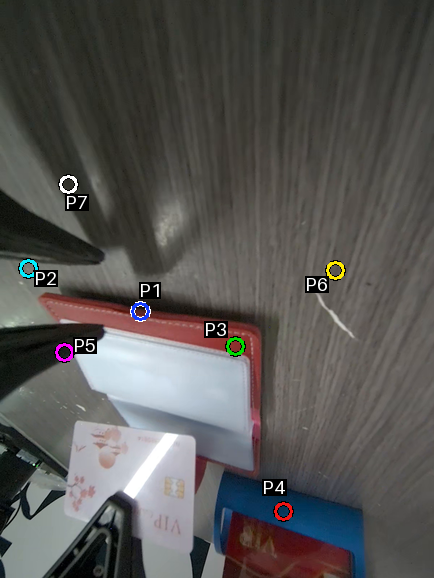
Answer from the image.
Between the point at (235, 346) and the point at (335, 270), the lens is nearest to the point at (335, 270).
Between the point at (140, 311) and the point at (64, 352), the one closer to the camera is the point at (64, 352).
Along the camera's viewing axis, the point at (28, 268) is 123 mm out.
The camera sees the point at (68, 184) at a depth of 86 mm.
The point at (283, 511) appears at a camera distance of 186 mm.
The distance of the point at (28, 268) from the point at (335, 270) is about 132 mm.
